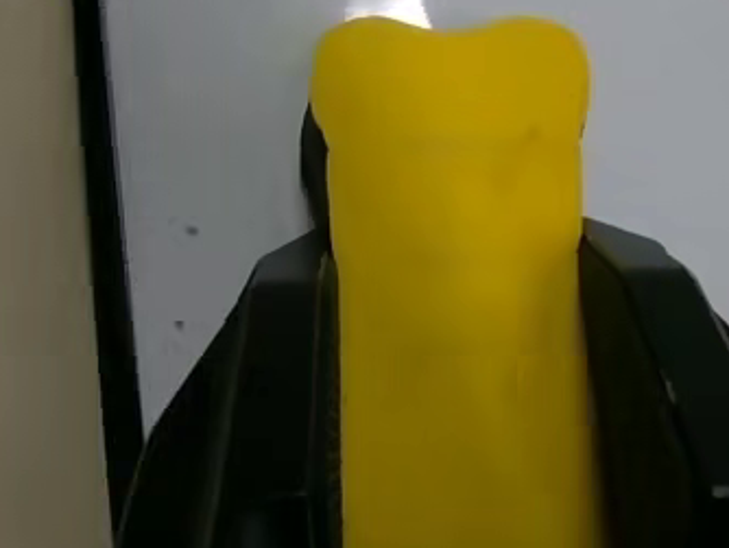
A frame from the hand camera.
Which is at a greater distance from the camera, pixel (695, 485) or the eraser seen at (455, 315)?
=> The eraser seen at (455, 315), I'd say.
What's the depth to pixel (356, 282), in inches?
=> Roughly 3.5 in.
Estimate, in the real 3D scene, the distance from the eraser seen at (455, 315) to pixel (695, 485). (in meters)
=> My estimate is 0.029 m.
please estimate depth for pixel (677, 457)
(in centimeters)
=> Maybe 6.6 cm.
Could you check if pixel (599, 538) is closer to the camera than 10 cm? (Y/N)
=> Y
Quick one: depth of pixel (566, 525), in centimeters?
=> Maybe 8.5 cm.
